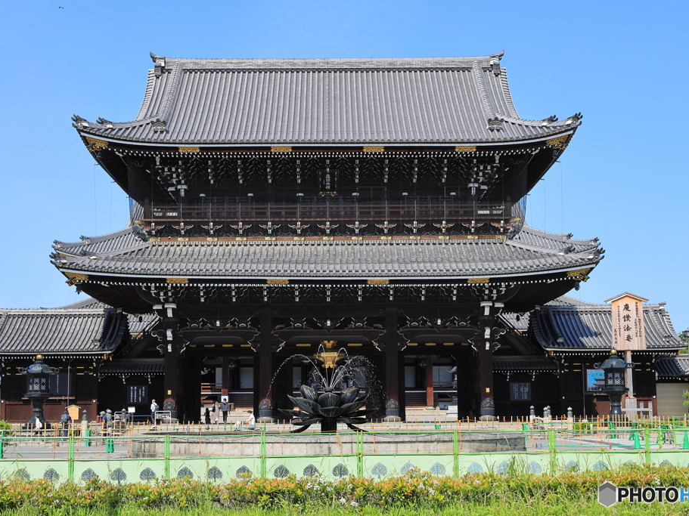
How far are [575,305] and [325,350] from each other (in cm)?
1467

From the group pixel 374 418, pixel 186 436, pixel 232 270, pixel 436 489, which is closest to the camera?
pixel 436 489

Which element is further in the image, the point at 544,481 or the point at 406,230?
the point at 406,230

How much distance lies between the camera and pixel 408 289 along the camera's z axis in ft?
107

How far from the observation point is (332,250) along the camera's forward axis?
33343mm

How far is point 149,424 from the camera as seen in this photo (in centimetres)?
3171

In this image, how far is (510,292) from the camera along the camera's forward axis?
3260cm

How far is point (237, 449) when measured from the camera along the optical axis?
21386 millimetres

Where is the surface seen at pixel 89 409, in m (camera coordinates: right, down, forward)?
(-12.78, 7.62, 37.95)

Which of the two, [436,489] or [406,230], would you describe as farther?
[406,230]

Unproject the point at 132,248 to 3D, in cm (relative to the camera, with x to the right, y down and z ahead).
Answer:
(-916, -39, 3274)

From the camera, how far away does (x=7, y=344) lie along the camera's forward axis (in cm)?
3801

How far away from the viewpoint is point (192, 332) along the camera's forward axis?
1307 inches

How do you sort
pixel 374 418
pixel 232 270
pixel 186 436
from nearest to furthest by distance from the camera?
1. pixel 186 436
2. pixel 232 270
3. pixel 374 418

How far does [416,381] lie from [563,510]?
34.3 metres

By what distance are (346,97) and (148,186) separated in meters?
11.0

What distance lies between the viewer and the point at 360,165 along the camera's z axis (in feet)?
112

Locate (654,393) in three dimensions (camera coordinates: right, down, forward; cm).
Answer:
(1579, 693, 3859)

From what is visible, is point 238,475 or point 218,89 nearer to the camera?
point 238,475

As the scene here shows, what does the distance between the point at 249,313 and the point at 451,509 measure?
18.6 metres

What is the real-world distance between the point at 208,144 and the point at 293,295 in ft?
24.4

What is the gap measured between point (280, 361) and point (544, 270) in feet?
46.4

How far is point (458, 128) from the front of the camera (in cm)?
3532
